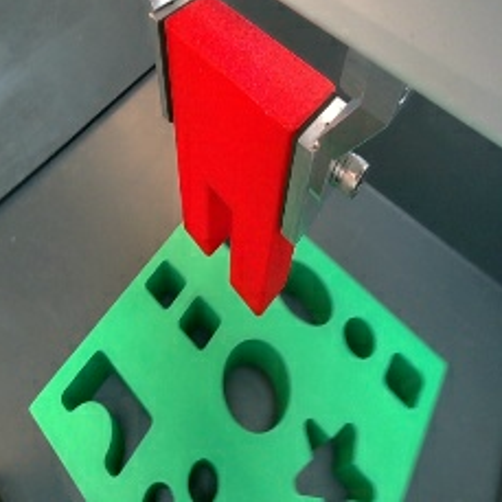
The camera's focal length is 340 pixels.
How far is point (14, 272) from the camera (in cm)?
34.2
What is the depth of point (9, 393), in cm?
29.5
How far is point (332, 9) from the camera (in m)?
0.076
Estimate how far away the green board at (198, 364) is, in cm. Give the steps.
Real span ≈ 29.9 cm
Endpoints: (64, 364), (443, 364)
Apparent span = 443 − 64 = 379 px
Depth = focal length × real span / apparent span = 340 × 29.9 / 379 = 26.8 cm
